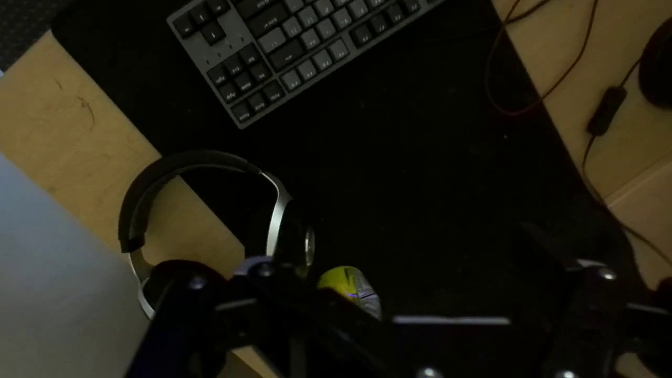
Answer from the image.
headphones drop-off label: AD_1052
**Question:** What's the distance to the spot at 589,43 from the camera position?
**Answer:** approx. 443 millimetres

**Question:** From where this photo was taken, how far away is the can @ 344,281?
**Answer:** approx. 473 millimetres

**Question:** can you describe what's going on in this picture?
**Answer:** it's a dim view of a light wooden desk with a big black mat on it. there's a grey and black keyboard near the top, a pair of headphones on the left and some cables on the right. dark gripper parts cover much of the bottom edge, with something yellow peeking out behind them.

**Question:** distance from camera to the spot at 168,191?
**Answer:** approx. 451 millimetres

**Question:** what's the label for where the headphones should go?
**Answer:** AD_1052

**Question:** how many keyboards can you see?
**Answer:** there's one keyboard.

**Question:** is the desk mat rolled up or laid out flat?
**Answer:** laid out flat

